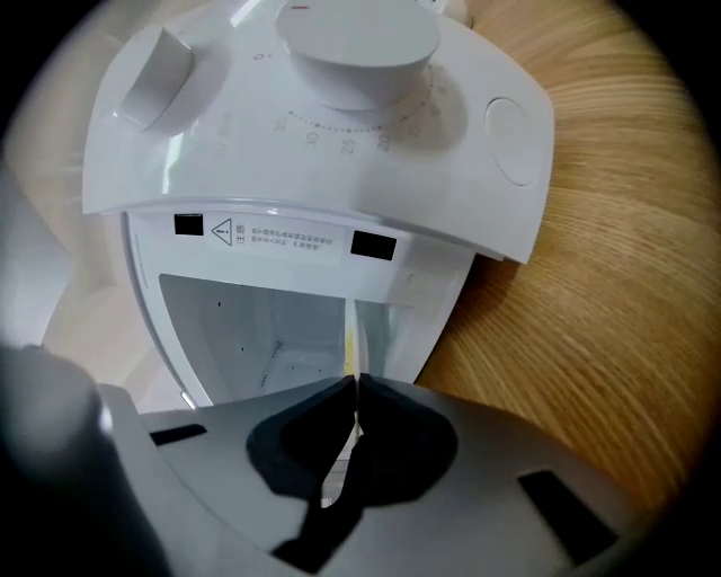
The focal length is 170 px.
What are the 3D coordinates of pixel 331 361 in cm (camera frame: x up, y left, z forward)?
(-16.5, 6.8, 39.5)

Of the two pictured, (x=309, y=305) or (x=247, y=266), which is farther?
(x=309, y=305)

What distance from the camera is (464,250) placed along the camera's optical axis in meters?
0.086

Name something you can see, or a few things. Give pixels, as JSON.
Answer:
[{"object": "white plate", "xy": [350, 336]}]

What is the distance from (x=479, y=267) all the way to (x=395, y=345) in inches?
3.39

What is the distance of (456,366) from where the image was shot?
12.1 cm

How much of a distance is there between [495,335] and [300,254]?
126 mm

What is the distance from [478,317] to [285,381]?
36.4 centimetres

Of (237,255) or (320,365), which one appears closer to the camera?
(237,255)

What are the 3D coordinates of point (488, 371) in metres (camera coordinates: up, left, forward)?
(-0.052, -0.086, 0.092)

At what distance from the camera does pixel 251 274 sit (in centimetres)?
8.2

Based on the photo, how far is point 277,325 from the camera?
1.217ft

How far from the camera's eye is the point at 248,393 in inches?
9.16

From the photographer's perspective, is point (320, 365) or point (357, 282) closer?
point (357, 282)

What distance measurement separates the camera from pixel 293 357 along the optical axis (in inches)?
15.00

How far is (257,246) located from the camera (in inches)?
2.91

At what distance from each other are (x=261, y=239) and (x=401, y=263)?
2.78 inches

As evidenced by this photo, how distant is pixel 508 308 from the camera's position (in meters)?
0.085
